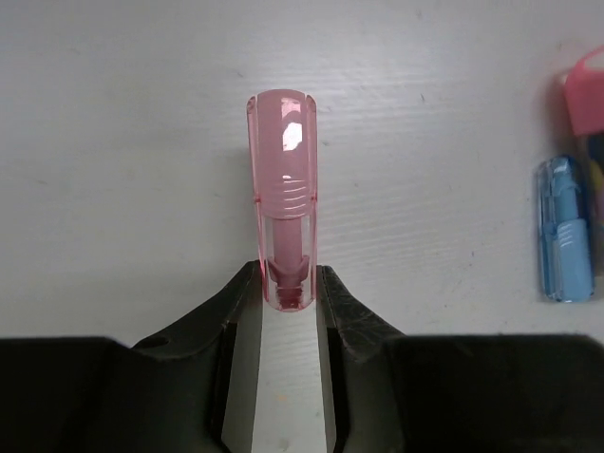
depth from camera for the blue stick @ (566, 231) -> Approximately 8.0in.
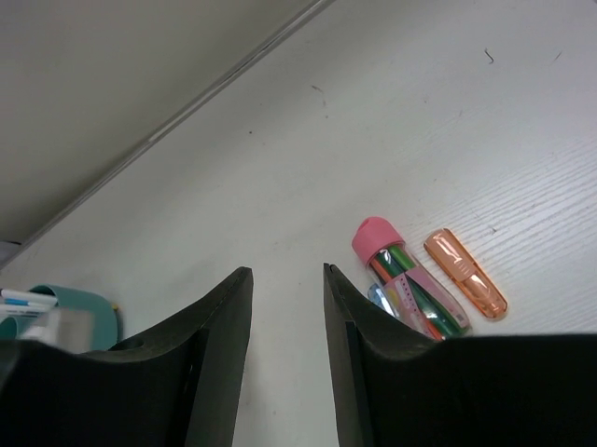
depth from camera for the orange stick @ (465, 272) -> Approximately 11.9in.
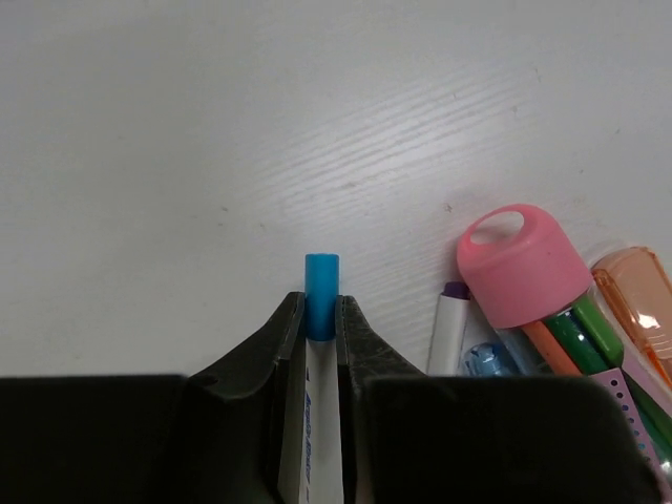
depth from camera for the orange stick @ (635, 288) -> Approximately 6.8in.
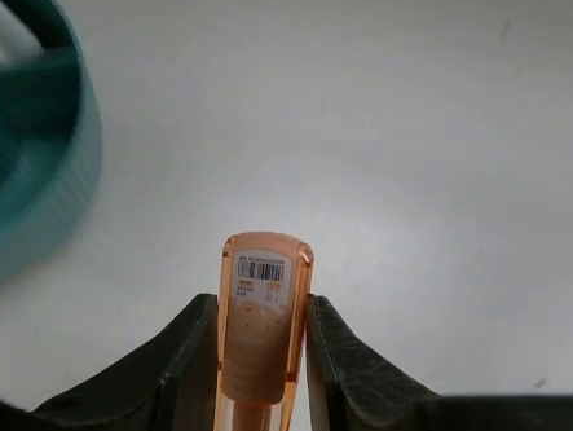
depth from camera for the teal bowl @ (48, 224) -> Approximately 9.3in.
